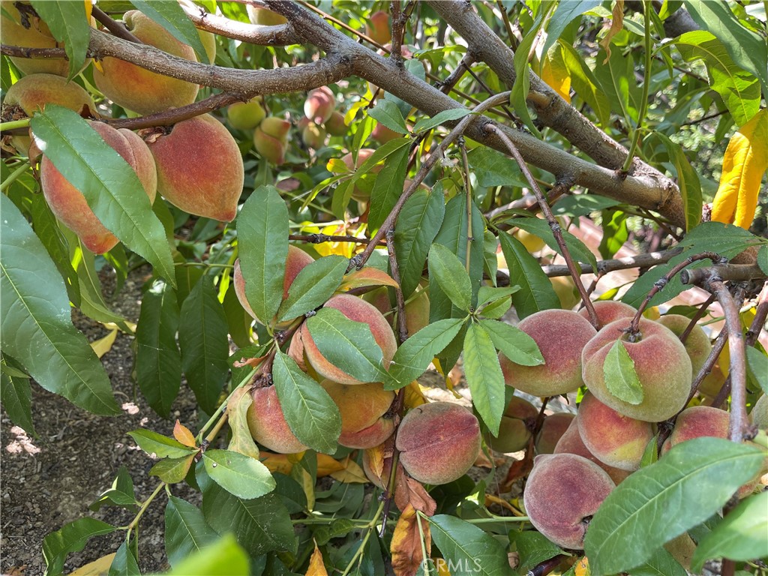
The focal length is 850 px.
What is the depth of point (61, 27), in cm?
45.0
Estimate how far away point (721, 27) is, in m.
0.530
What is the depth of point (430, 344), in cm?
50.0
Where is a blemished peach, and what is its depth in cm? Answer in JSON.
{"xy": [75, 199], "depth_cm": 49.0}
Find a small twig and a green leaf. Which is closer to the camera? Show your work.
Small twig: at (549, 220), depth ≈ 54.1 cm
Green leaf: at (103, 183), depth ≈ 46.5 cm
Compare the depths: 46.5 < 54.1
Closer: green leaf
